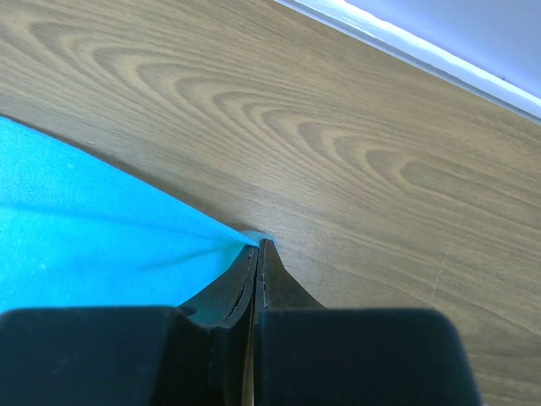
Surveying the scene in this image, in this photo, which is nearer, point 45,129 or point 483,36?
point 45,129

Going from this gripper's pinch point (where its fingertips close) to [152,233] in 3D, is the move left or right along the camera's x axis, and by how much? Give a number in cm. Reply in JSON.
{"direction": "left", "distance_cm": 5.1}

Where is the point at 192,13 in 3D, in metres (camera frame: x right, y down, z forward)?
(-0.042, -0.101, 0.173)

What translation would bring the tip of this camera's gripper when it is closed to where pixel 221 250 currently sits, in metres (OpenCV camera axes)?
(-0.019, 0.003, 0.014)

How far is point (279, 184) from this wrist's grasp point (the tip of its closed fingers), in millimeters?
44

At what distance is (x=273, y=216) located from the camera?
0.588ft

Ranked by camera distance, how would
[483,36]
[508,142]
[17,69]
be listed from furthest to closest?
1. [508,142]
2. [483,36]
3. [17,69]

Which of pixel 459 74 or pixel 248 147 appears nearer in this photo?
pixel 248 147

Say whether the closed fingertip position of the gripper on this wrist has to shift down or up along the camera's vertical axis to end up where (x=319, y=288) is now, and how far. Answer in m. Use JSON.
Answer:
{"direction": "down", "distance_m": 0.026}

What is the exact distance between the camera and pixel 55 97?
16.0 cm

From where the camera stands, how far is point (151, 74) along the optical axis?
6.65 inches

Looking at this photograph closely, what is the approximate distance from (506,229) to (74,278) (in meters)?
0.244

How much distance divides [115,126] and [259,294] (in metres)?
0.125

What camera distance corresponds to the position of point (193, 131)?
0.565ft

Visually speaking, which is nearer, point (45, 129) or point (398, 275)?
point (45, 129)

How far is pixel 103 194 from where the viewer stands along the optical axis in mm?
153

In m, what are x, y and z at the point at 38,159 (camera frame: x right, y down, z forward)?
(-0.106, -0.021, 0.151)

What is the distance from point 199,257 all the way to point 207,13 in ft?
0.417

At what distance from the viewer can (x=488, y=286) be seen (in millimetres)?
203

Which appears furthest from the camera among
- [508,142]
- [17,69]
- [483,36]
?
[508,142]

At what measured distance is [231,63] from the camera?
0.177 metres

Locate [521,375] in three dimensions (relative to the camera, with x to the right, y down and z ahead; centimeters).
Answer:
(15.6, 10.6, 20.7)

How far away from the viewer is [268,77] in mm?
180

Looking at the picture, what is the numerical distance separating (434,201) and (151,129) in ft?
0.539

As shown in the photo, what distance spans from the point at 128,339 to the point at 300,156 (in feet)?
0.519

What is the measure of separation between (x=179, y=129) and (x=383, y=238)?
0.415 feet

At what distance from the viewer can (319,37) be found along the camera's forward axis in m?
0.186
